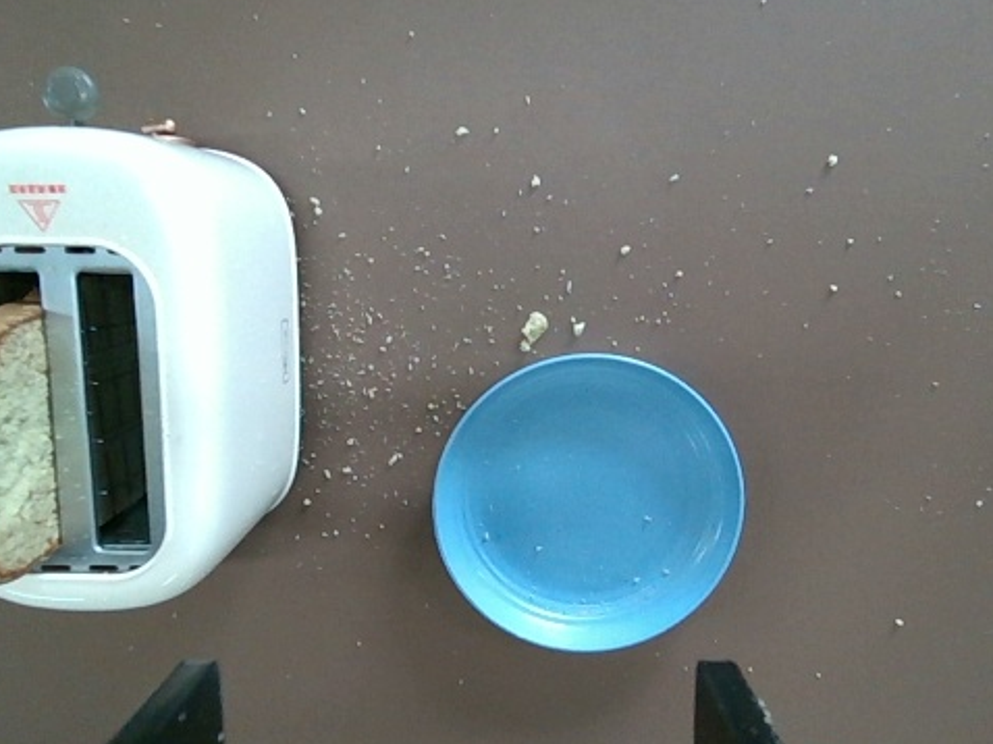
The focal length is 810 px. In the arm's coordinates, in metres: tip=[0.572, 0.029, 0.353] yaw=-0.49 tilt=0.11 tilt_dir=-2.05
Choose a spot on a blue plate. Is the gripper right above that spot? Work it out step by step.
Blue plate: at (591, 481)
Spot straight below the gripper: (495, 363)
Gap right in the image ≈ 0.061 m
Gap up in the image ≈ -0.078 m
Image right, in the arm's axes = (cos(yaw), sin(yaw)) = (cos(-0.49), sin(-0.49)) = (0.882, -0.471)
Image up, in the arm's axes = (-sin(yaw), cos(yaw)) = (0.471, 0.882)
Move = gap right × image right + gap up × image up = 0.061 × (0.882, -0.471) + (-0.078) × (0.471, 0.882) = (0.017, -0.098) m
Goal = tip + move = (0.572, 0.029) + (0.017, -0.098) = (0.589, -0.069) m
Length of the move = √(0.017² + (-0.098)²) = 0.099 m
Lined up (within 0.02 m)? 0.099 ≥ 0.02, so no
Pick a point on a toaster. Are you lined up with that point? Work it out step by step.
Toaster: at (152, 242)
Spot straight below the gripper: (495, 363)
Gap right in the image ≈ -0.144 m
Gap up in the image ≈ 0.084 m
Image right, in the arm's axes = (cos(yaw), sin(yaw)) = (cos(-0.49), sin(-0.49)) = (0.882, -0.471)
Image up, in the arm's axes = (-sin(yaw), cos(yaw)) = (0.471, 0.882)
Move = gap right × image right + gap up × image up = -0.144 × (0.882, -0.471) + 0.084 × (0.471, 0.882) = (-0.087, 0.142) m
Goal = tip + move = (0.572, 0.029) + (-0.087, 0.142) = (0.485, 0.171) m
Length of the move = √((-0.087)² + 0.142²) = 0.167 m
Lined up (within 0.02 m)? 0.167 ≥ 0.02, so no
